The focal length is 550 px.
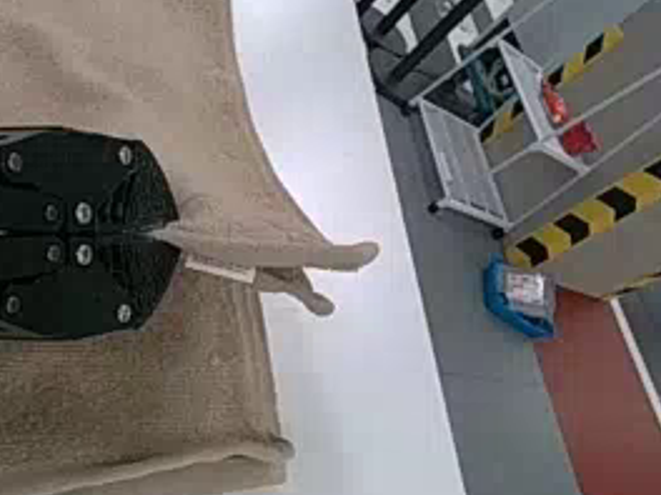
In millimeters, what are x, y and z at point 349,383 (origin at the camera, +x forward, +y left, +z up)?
(340, -12, -84)

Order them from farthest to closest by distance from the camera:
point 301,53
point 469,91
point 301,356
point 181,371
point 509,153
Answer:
point 469,91
point 509,153
point 301,53
point 301,356
point 181,371

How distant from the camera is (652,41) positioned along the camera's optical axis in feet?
6.28

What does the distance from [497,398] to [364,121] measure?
1.47m

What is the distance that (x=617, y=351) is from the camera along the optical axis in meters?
2.46

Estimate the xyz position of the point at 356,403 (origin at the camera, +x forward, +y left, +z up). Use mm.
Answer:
(335, -17, -96)

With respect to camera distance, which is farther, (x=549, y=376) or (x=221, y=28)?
(x=549, y=376)

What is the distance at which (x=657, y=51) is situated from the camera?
6.203ft

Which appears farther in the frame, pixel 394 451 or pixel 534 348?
pixel 534 348

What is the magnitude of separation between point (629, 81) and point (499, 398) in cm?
128.1

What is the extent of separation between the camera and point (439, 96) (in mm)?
2540

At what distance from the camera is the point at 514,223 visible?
2.19m

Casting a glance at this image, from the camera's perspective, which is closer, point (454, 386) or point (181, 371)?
point (181, 371)

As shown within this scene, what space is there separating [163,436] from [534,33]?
8.353ft

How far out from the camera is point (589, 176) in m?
1.99

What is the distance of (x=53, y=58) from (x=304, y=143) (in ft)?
0.60

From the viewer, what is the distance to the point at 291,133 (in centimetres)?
42.7

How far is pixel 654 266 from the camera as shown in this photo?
2.35m

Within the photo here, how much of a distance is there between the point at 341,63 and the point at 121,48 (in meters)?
0.24

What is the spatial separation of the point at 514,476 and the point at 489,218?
962 mm

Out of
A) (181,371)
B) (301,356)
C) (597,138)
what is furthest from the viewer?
(597,138)

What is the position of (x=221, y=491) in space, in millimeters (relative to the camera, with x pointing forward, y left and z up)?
(258, 50, -113)

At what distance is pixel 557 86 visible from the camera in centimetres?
223.0
